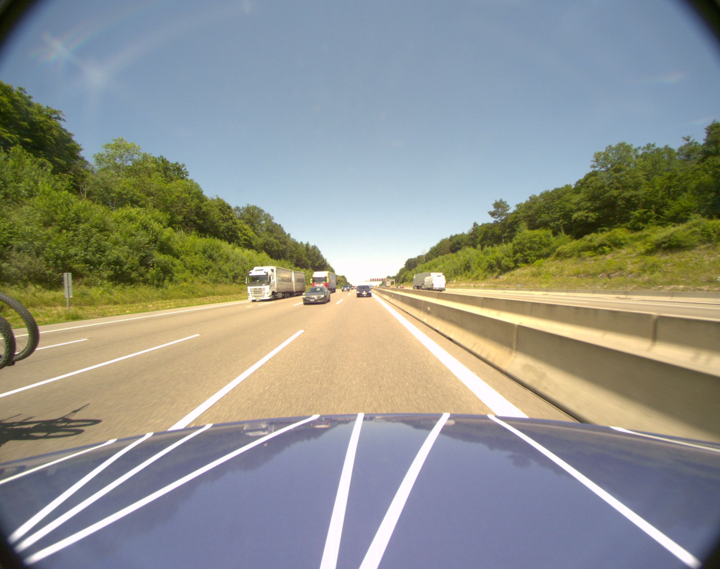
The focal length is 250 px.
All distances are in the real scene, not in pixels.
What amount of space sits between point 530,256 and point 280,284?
172ft

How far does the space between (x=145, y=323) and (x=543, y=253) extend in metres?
62.9

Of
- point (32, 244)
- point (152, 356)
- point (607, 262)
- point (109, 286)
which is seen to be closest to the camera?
point (152, 356)

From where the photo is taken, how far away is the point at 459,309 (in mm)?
12337

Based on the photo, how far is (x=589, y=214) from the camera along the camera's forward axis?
50.4 meters

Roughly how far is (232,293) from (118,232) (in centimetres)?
1404

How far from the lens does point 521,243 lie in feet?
203

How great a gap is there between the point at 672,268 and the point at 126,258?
55.0 m

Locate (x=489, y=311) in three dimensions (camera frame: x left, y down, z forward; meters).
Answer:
(-4.87, 0.92, 9.61)

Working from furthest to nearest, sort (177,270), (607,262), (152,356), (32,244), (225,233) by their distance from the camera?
(225,233) > (607,262) > (177,270) > (32,244) > (152,356)

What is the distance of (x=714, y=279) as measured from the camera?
22.3m

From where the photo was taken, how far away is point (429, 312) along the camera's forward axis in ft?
29.1

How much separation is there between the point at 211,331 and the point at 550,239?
62.4 meters

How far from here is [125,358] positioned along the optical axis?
630 cm

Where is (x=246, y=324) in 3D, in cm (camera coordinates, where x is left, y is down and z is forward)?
(518, 168, 1142)

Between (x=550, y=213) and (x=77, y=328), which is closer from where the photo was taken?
(x=77, y=328)

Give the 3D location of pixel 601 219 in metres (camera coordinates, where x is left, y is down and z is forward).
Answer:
(-52.39, -14.89, 55.20)

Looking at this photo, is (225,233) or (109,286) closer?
(109,286)

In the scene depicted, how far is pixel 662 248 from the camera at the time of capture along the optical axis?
100ft

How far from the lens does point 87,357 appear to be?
6.64 m

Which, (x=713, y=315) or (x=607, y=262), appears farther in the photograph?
(x=607, y=262)

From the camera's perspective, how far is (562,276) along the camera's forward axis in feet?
135

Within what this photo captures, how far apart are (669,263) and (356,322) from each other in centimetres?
3843
